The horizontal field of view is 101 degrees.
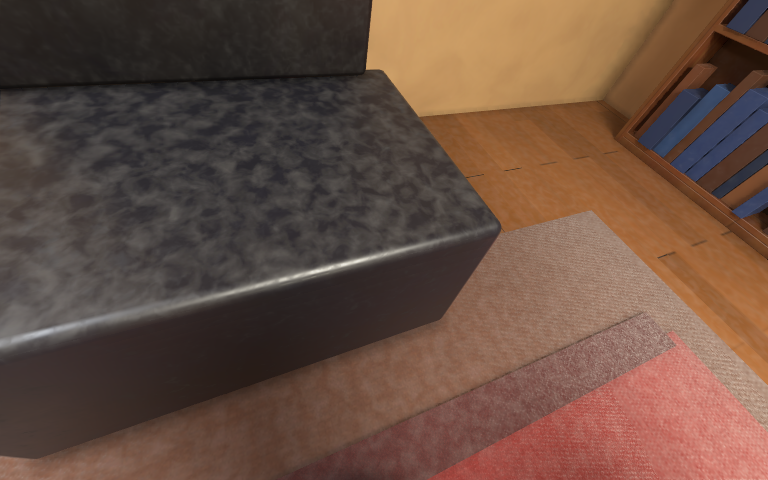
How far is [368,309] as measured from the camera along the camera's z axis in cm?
82.7

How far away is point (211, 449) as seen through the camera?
850mm

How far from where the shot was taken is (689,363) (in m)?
1.214

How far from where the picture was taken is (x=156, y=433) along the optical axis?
33.62 inches

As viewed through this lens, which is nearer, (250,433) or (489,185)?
(250,433)

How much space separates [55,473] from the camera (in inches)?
30.61

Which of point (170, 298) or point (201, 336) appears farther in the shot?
point (201, 336)

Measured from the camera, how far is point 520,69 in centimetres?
206.8

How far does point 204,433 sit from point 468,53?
83.50 inches

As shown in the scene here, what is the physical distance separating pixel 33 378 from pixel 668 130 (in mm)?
2866

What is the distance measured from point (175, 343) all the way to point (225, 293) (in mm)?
158

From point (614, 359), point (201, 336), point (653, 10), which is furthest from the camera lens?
point (653, 10)

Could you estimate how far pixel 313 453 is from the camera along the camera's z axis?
0.877 meters

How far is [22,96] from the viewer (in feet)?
2.599

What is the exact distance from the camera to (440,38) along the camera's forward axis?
170.1cm

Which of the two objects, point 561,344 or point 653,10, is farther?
point 653,10

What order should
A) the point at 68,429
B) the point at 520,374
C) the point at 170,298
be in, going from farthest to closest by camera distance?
the point at 520,374 → the point at 68,429 → the point at 170,298

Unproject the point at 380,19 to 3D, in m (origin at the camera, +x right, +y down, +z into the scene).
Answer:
(-0.017, -1.056, 1.515)

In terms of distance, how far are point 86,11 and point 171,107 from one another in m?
0.242

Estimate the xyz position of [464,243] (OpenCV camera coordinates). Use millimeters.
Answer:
(188, 8, 740)

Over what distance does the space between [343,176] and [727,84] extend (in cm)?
233.1

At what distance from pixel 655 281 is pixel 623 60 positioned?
186.3cm

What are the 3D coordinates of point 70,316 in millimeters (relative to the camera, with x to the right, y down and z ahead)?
(-490, 120, 494)
